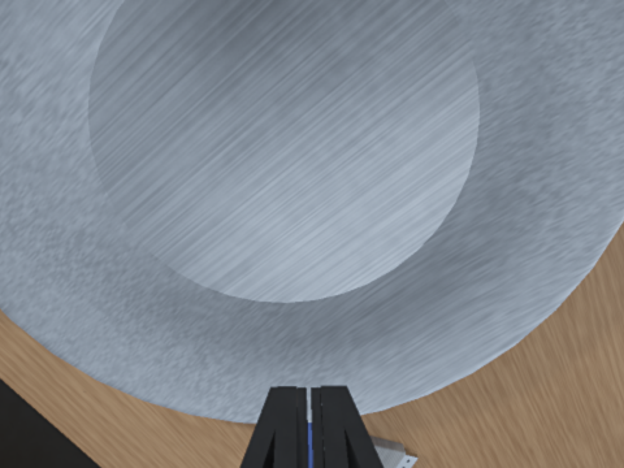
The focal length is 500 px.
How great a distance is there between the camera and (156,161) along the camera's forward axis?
0.188 m

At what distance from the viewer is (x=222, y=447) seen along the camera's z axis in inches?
10.69

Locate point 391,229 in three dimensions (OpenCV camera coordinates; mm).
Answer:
(33, -2, 209)

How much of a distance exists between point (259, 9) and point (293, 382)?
155mm

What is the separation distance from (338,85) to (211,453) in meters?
0.207

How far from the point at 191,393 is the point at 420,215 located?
12.6 centimetres

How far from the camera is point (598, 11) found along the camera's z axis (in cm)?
16.1

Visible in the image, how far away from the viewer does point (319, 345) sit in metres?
0.227

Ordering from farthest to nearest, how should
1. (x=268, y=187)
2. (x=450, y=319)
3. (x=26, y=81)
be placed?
(x=450, y=319) > (x=268, y=187) > (x=26, y=81)

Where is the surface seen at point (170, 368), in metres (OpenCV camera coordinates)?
(-0.062, 0.059, 0.218)

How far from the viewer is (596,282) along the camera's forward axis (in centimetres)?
23.5

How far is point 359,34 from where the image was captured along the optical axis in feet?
0.563

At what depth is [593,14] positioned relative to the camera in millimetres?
162

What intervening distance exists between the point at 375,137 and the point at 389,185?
0.021 metres

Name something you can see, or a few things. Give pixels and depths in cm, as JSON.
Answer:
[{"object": "plug", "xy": [393, 454], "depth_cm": 27.2}, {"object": "plate", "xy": [277, 178], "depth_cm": 19.4}]

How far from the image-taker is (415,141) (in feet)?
0.628

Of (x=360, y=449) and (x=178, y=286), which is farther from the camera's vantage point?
(x=178, y=286)
